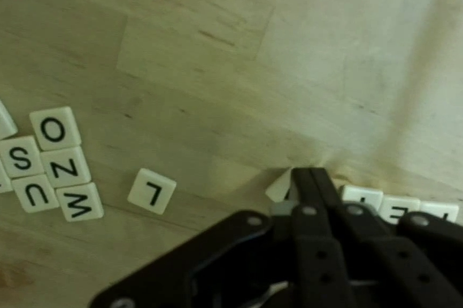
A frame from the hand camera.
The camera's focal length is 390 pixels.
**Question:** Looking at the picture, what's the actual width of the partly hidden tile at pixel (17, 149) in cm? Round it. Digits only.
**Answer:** 2

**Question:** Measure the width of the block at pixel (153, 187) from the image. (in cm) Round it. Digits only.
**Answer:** 2

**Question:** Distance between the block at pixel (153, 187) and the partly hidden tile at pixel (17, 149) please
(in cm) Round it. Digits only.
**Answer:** 6

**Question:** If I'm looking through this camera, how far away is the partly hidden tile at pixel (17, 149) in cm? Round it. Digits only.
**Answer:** 18

